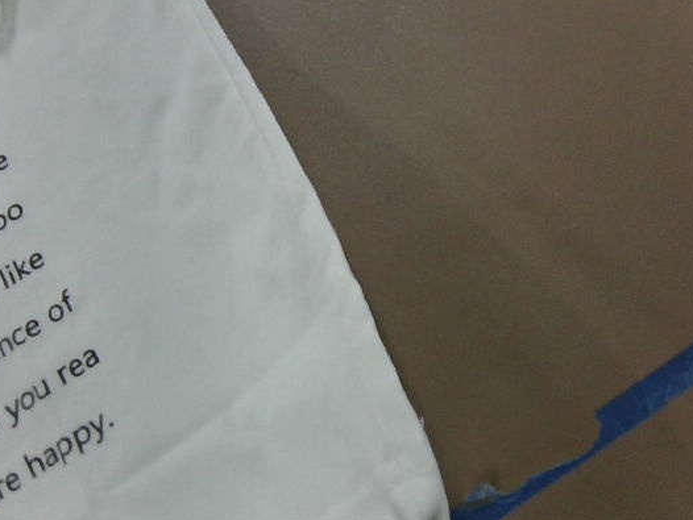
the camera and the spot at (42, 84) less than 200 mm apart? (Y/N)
N.
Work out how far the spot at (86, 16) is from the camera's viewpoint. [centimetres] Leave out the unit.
25.1
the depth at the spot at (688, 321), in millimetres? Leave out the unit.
190
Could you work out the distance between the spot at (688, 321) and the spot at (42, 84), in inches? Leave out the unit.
10.1
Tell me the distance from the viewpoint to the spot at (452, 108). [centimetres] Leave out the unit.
21.6
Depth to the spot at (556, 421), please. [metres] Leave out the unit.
0.194
